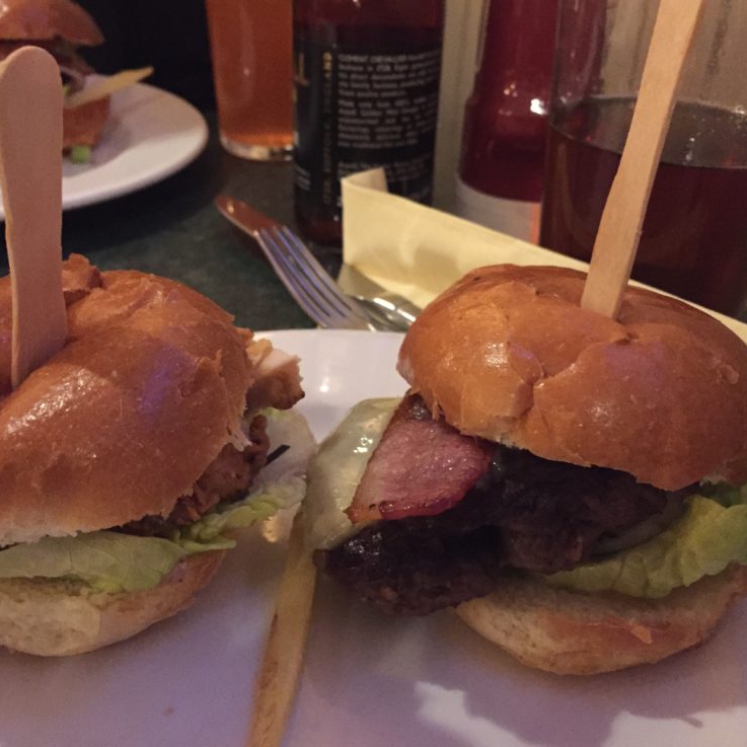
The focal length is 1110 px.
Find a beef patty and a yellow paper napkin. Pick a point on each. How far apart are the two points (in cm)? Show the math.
Beef patty: pixel (494, 533), depth ≈ 23.4 cm
Yellow paper napkin: pixel (461, 247), depth ≈ 32.9 cm
Offset across the image ≈ 6.9 cm
Depth offset = 32.9 − 23.4 = 9.5 cm
Total distance = √(offset across the image² + depth offset²) = √(6.9² + 9.5²) = 11.7 cm
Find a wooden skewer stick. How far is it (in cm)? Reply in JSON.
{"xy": [32, 199], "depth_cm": 20.4}
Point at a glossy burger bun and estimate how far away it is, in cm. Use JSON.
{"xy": [45, 451], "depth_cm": 20.7}
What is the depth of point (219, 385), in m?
0.23
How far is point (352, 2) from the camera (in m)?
0.34
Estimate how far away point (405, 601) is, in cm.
22.8
